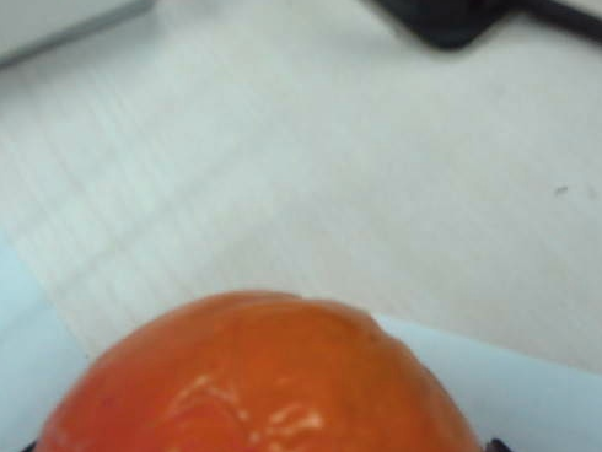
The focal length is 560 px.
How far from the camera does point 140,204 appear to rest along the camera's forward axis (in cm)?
16.7

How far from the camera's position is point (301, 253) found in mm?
154

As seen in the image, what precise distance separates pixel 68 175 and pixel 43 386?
62mm

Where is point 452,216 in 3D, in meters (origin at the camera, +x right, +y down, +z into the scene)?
(0.041, -0.003, 0.151)

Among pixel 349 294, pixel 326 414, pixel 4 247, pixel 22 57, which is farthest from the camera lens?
pixel 22 57

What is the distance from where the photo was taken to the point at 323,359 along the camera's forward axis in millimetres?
78

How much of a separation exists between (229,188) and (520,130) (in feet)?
0.279

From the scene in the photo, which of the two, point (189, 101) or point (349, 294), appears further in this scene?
point (189, 101)

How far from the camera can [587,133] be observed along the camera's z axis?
0.154 metres

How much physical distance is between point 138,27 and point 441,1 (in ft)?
0.324

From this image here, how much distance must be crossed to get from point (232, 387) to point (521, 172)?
4.38 inches

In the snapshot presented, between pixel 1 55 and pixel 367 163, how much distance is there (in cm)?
12.2

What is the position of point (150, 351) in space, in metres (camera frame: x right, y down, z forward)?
(-0.022, 0.019, 0.083)

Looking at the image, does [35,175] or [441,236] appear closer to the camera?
[441,236]

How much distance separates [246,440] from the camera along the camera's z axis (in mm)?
70

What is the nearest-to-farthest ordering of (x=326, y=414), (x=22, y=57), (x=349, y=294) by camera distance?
(x=326, y=414) < (x=349, y=294) < (x=22, y=57)

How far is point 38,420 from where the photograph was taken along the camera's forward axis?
150 millimetres

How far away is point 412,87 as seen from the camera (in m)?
0.167

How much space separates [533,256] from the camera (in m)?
0.145

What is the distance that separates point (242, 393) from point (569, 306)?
10.0 centimetres

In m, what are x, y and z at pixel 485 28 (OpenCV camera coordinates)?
(0.056, -0.059, 0.168)

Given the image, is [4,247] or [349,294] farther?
[4,247]

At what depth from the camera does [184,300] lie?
0.509ft
